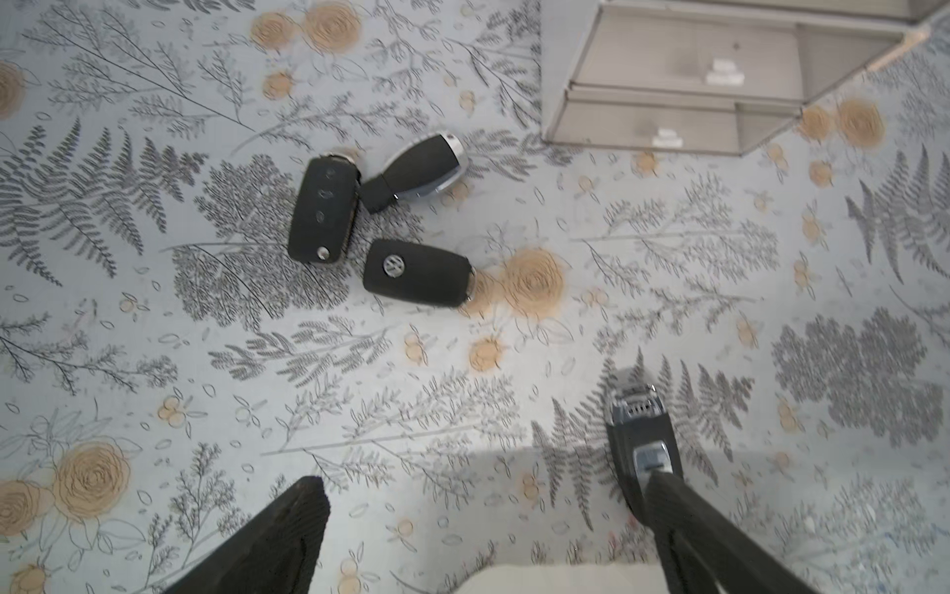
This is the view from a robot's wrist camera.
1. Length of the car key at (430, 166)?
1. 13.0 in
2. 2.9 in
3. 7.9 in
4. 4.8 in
2
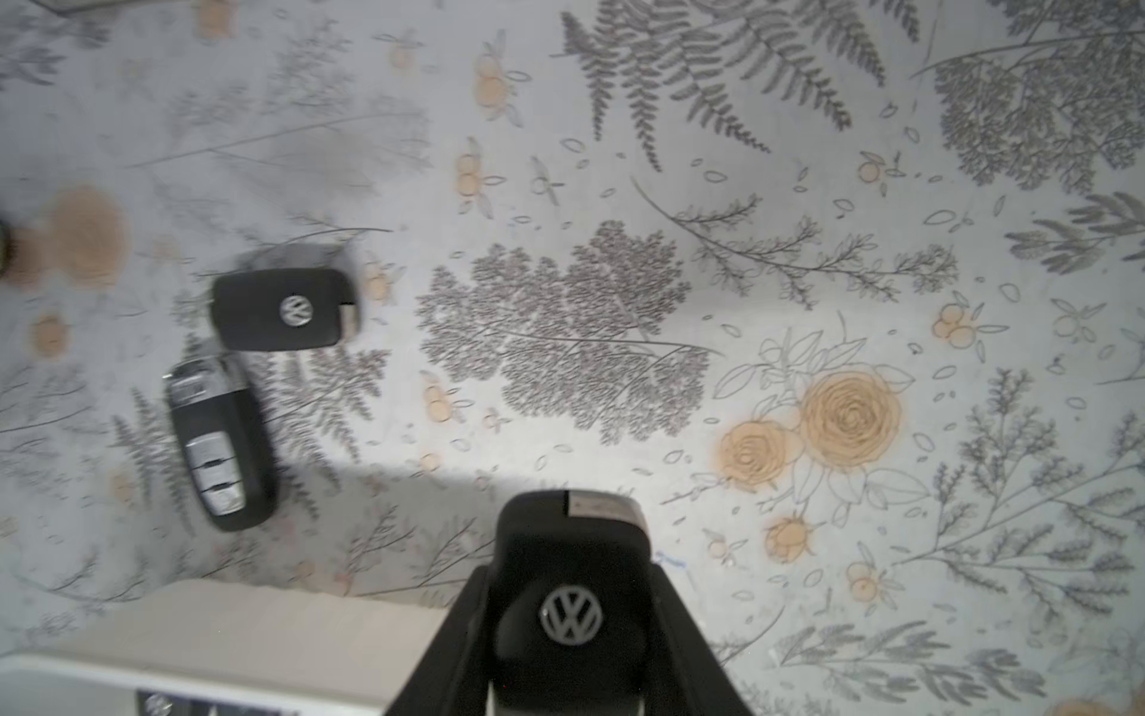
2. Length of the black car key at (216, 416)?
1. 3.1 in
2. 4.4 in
1
